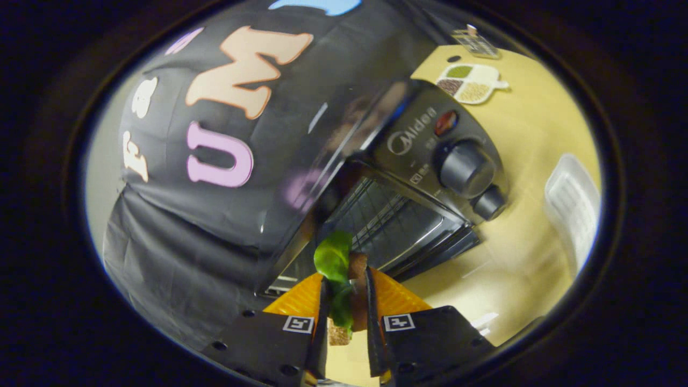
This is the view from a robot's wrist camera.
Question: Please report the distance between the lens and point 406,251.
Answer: 0.225 meters

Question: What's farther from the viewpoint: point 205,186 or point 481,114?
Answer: point 205,186

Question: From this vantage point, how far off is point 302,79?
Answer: 0.391 meters

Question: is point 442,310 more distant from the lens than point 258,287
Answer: no

